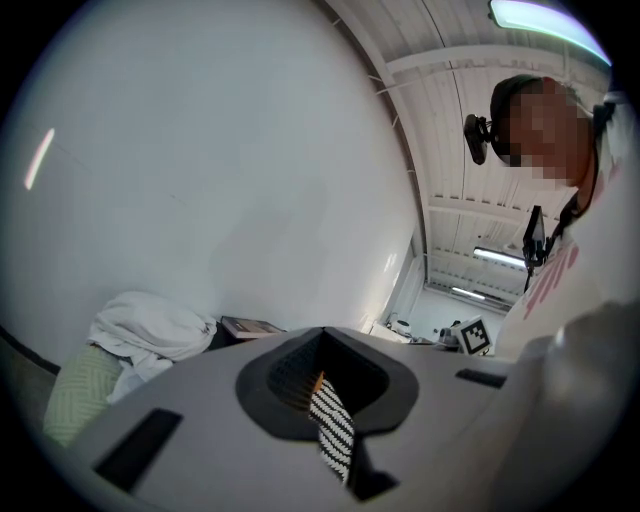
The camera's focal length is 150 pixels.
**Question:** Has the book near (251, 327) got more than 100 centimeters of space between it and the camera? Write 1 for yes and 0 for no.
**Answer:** 0

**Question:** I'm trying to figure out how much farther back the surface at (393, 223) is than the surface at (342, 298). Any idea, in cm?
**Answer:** 35.8

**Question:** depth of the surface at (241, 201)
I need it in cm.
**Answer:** 49.2

